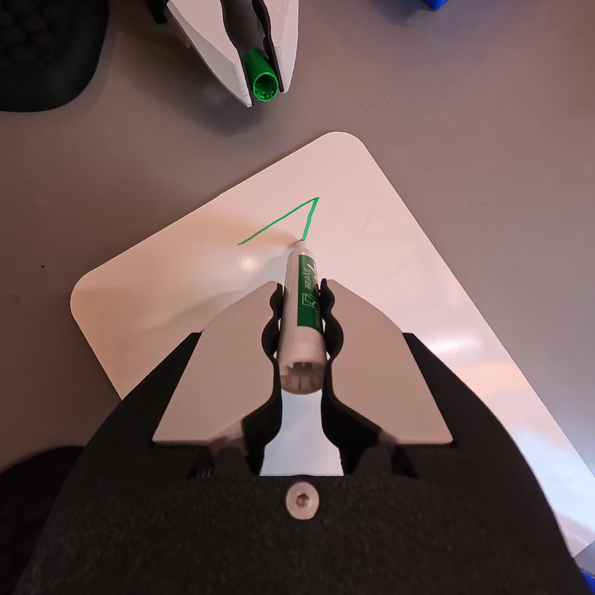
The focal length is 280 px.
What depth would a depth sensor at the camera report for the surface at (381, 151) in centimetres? About 20.8 centimeters
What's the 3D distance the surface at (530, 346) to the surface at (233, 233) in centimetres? About 21.9 centimeters
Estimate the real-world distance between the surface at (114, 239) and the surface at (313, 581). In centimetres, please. About 21.7 centimeters
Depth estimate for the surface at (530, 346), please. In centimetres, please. About 19.1 centimeters
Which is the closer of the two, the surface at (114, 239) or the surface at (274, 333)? The surface at (274, 333)
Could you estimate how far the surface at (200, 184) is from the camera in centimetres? About 20.2 centimeters
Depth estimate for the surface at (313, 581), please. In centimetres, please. About 4.0 centimeters
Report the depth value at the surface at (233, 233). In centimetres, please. About 19.7 centimeters
